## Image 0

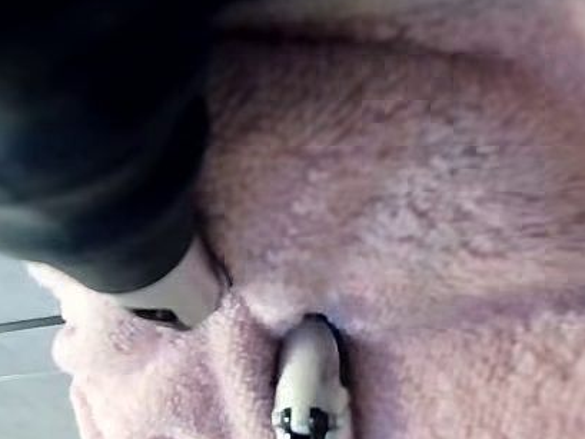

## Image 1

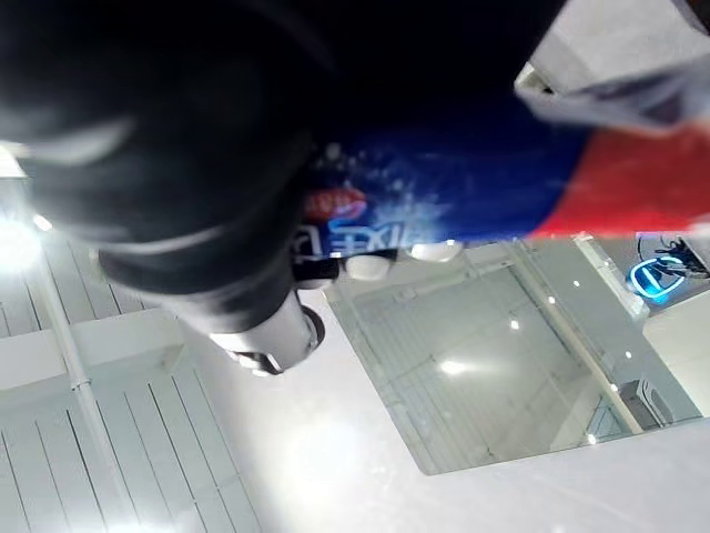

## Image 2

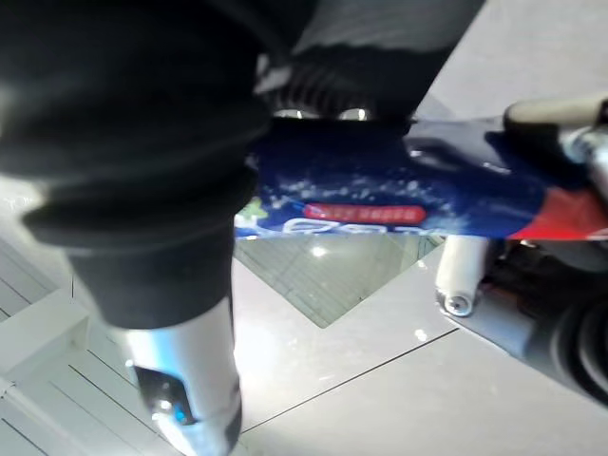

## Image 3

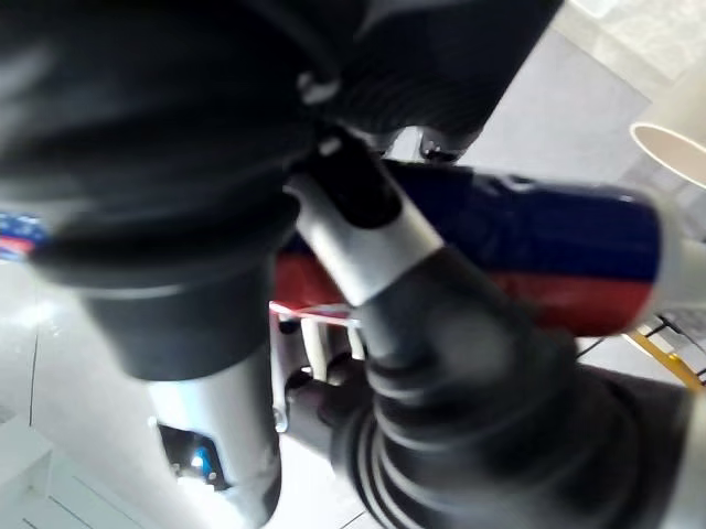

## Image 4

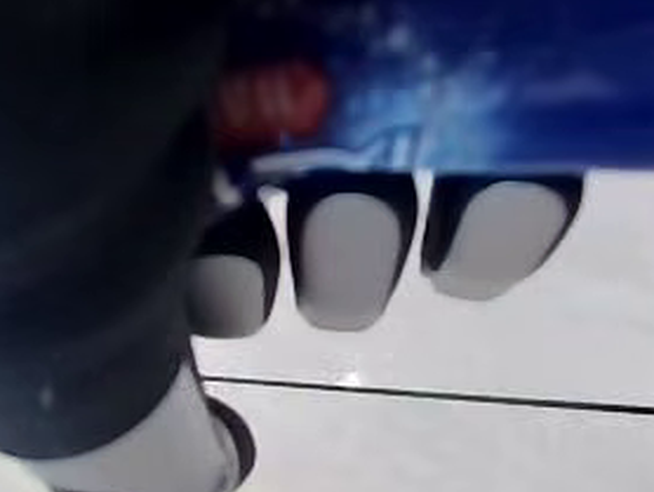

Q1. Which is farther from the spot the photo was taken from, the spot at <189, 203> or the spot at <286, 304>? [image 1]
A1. The spot at <286, 304> sits farther back.

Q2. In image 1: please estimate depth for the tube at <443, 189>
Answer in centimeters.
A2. Estimated at 6 cm.

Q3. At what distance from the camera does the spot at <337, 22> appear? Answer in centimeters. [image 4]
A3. 8 cm from the camera.

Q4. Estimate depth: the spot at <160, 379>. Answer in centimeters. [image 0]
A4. Roughly 12 cm.

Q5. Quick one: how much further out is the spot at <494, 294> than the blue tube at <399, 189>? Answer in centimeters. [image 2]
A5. Roughly 6 cm.

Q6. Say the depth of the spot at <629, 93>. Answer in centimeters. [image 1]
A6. Roughly 6 cm.

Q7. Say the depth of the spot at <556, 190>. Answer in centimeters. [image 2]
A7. The camera is 9 cm from the spot at <556, 190>.

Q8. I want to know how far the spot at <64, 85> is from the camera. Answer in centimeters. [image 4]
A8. Looks like 5 cm.

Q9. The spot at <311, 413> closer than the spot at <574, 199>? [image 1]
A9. No.

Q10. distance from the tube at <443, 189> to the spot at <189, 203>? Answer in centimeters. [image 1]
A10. I'd say 4 cm.

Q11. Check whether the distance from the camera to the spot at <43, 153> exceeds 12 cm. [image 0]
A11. No.

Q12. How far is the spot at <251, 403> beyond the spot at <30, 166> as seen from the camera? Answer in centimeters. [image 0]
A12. Roughly 5 cm.

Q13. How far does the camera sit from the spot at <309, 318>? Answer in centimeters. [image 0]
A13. Approximately 10 cm.

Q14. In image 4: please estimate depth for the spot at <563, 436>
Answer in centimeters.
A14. Its depth is about 51 cm.

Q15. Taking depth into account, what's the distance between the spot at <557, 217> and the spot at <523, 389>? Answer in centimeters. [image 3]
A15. Around 7 cm.

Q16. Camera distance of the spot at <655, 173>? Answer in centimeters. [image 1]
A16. The spot at <655, 173> sits about 6 cm away.

